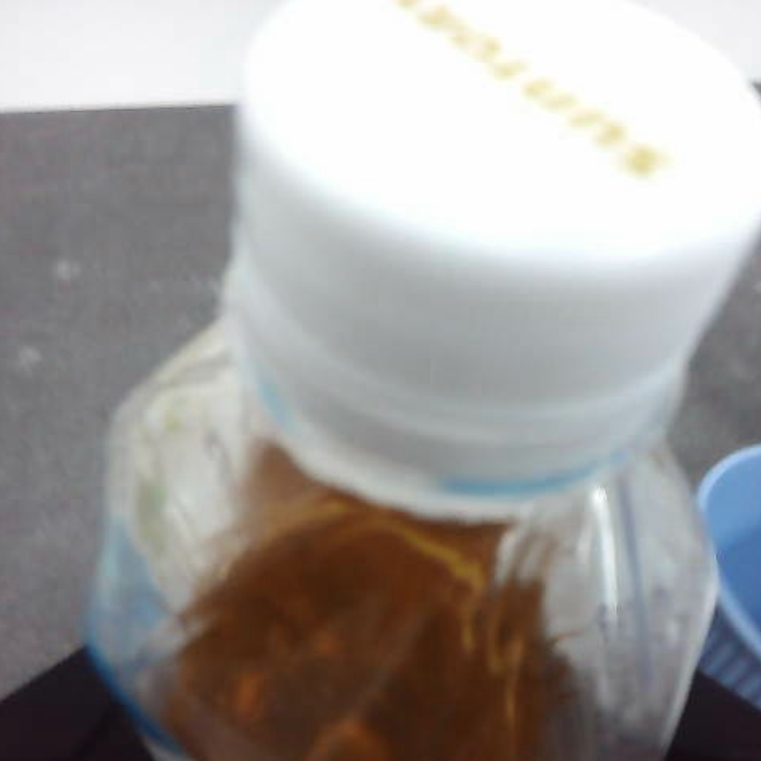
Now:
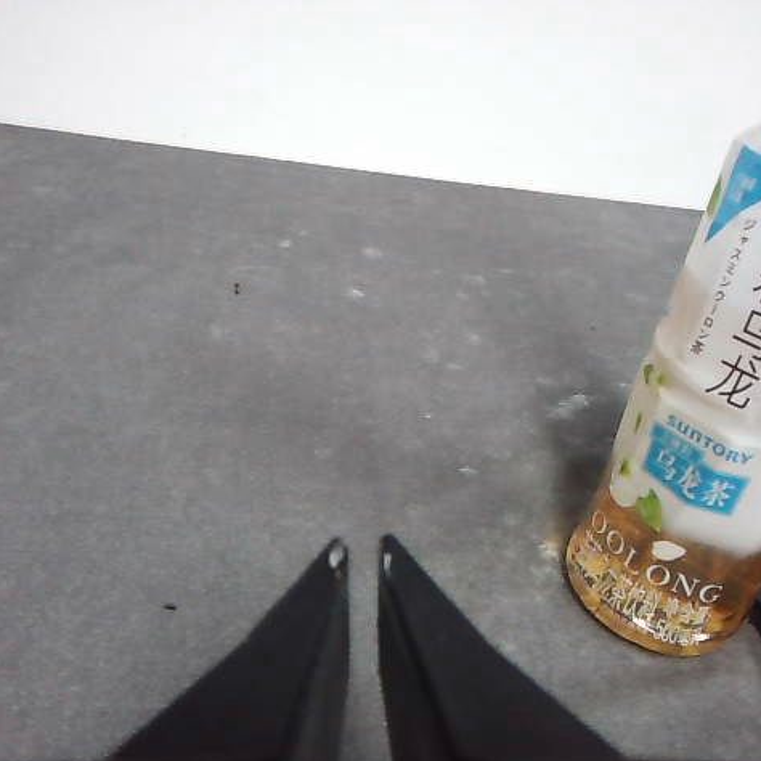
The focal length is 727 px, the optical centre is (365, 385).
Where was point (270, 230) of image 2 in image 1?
out of view
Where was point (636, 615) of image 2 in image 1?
out of view
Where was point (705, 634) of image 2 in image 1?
out of view
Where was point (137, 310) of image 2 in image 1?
out of view
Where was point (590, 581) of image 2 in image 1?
out of view
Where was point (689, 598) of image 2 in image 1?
out of view
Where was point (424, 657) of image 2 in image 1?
on the gripper
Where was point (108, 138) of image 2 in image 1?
out of view
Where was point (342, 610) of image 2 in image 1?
on the gripper
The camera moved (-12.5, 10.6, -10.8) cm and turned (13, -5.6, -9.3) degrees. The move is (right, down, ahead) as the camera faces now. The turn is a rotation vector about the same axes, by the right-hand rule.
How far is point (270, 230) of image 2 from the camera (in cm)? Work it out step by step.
Same point in image 1: out of view, so can't triangulate
Depth ~ 54.5 cm
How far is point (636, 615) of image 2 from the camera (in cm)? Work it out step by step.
Same point in image 1: out of view, so can't triangulate
Depth ~ 25.6 cm
